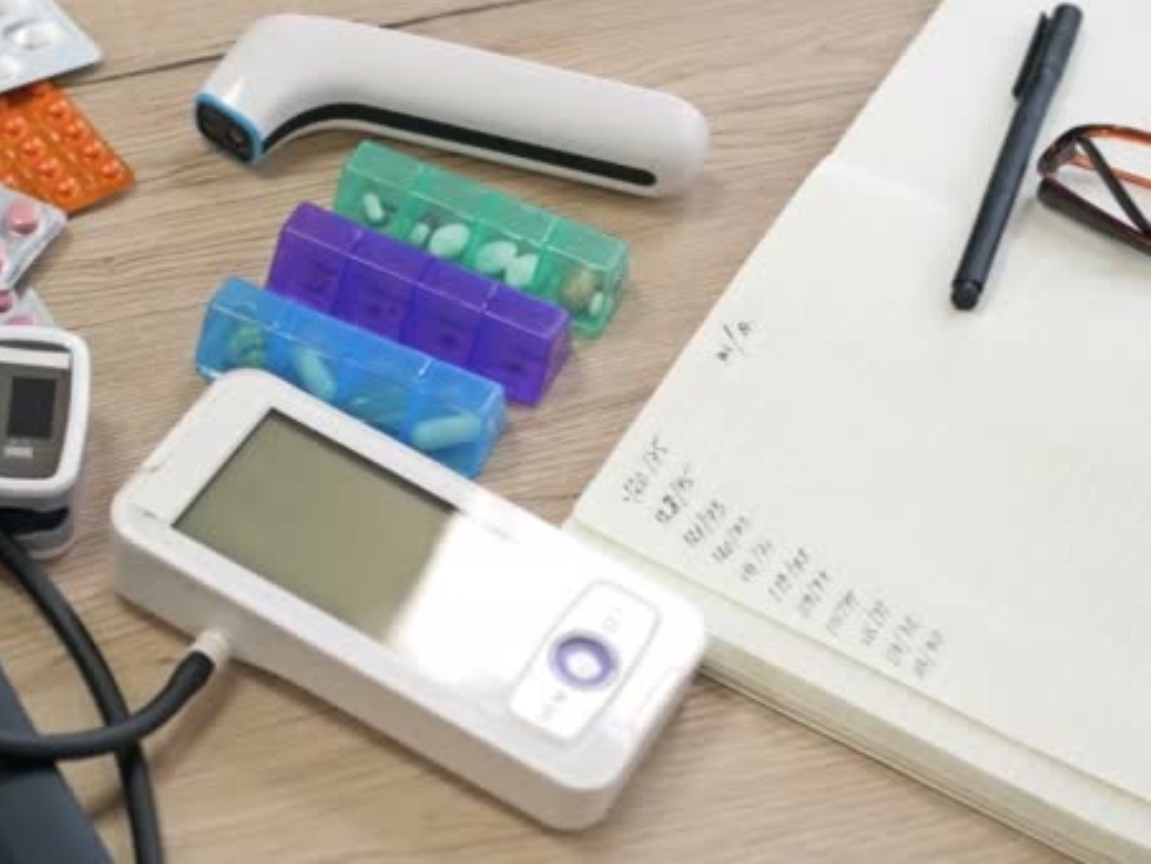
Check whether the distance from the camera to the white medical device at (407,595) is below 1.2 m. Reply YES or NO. YES
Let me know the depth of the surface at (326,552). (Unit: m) 0.875 m or so.
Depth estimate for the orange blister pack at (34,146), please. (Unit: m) About 0.985 m from the camera.
